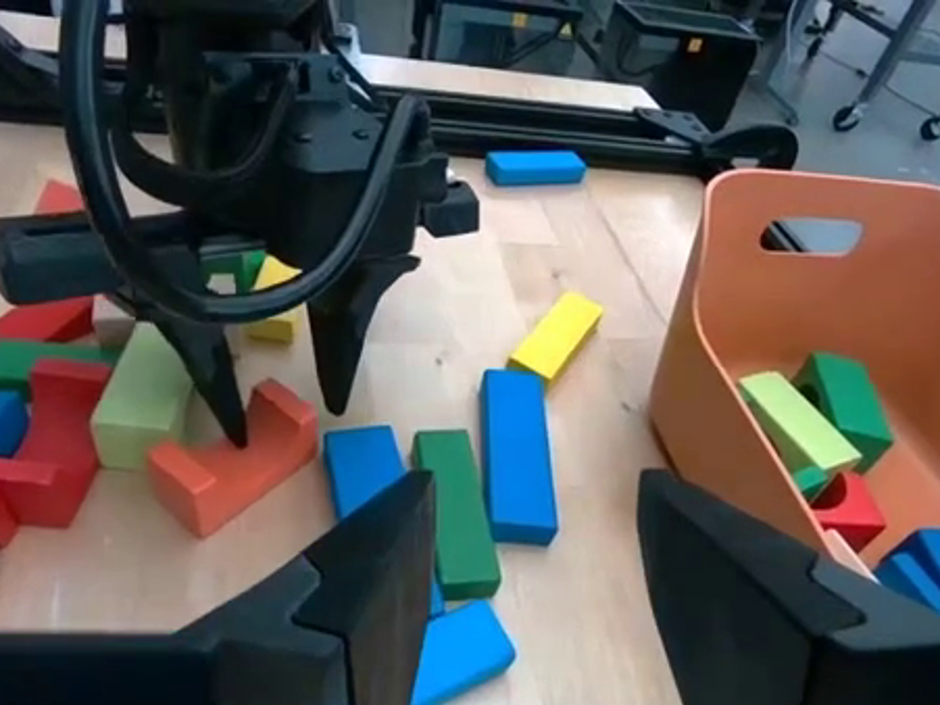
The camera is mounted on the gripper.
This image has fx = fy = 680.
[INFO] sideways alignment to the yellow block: 3.3cm right
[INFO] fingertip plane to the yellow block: 25.1cm
